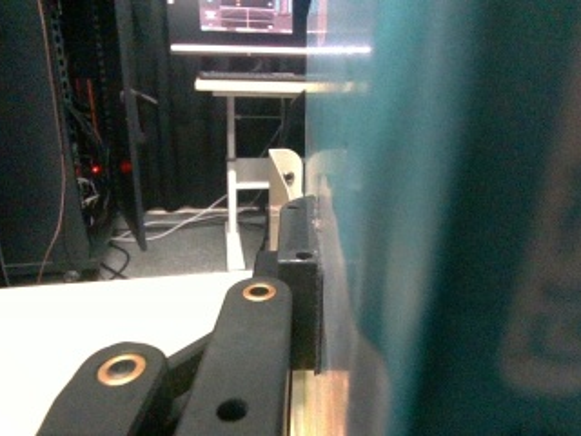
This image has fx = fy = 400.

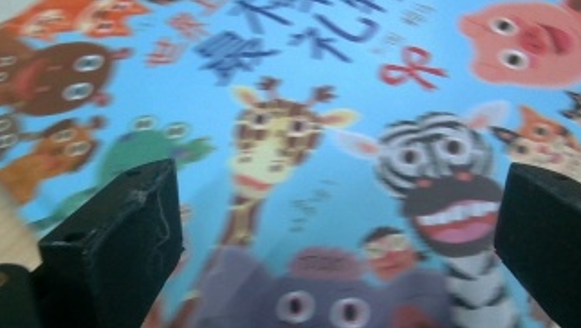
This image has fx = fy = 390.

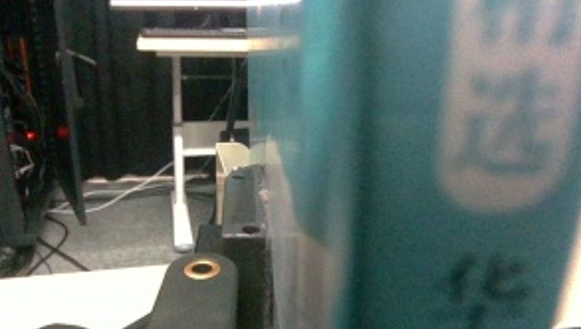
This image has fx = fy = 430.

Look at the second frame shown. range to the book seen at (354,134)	0.16 m
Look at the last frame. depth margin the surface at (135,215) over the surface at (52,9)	0.50 m
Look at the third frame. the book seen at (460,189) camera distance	0.04 m
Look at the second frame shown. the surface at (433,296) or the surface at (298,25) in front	the surface at (433,296)
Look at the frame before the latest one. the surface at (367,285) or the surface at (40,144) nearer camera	the surface at (367,285)
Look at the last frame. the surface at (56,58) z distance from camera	1.31 m
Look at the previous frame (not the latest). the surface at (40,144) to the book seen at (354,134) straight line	0.13 m
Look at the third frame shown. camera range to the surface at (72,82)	1.30 m
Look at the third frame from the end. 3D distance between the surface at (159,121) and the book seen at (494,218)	1.98 m
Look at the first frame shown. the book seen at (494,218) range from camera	0.04 m
